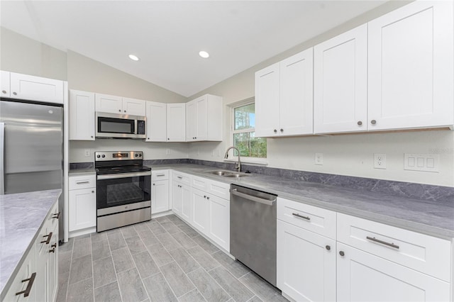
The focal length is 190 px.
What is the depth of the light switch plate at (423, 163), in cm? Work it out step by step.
Endpoints: (403, 162), (439, 163)
Real span ~ 25.7 cm
Span in pixels = sqrt((439 - 403)**2 + (163 - 162)**2) = 36 px
Distance = focal length * real span / span in pixels = 190 * 25.7 / 36 = 135.6 cm
